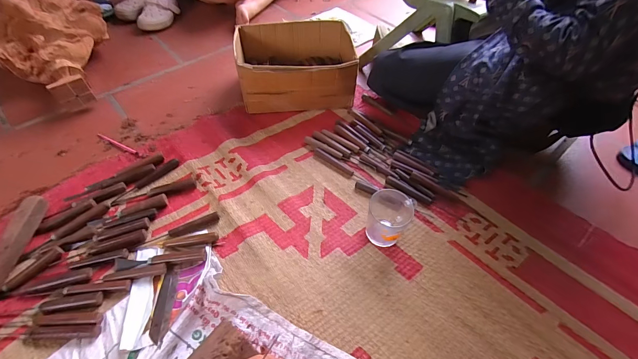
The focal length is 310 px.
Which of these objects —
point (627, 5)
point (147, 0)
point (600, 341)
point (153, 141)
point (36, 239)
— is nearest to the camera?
point (627, 5)

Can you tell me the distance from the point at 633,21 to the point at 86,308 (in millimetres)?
1035

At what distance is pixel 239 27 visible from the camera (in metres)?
0.905

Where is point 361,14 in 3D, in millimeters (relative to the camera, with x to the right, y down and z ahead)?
(182, -706, 1319)

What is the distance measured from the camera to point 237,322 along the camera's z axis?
559 millimetres

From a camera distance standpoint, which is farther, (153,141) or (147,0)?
(147,0)

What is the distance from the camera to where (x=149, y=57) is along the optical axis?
1062 millimetres

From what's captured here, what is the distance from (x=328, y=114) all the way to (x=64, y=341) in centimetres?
75.2

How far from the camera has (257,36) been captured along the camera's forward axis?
0.933 metres

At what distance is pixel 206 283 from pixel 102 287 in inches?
8.29

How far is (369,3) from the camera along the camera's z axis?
1342 mm

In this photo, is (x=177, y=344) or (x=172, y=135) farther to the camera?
(x=172, y=135)

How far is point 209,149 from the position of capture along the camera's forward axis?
0.808m

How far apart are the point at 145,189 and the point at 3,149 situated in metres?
0.419

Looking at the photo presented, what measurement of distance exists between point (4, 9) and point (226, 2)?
0.658 m

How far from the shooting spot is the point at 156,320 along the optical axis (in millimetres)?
557

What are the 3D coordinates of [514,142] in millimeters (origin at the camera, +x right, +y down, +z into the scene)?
(469, -89, 742)

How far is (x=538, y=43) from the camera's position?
0.564 meters

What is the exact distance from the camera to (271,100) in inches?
33.94

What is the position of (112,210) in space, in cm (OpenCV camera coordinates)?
(-46.2, 6.9, 69.1)

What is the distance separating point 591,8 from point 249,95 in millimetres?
721

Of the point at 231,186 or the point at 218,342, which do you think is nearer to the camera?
the point at 218,342

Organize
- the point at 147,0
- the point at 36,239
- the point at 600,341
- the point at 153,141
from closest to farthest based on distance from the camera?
the point at 600,341
the point at 36,239
the point at 153,141
the point at 147,0
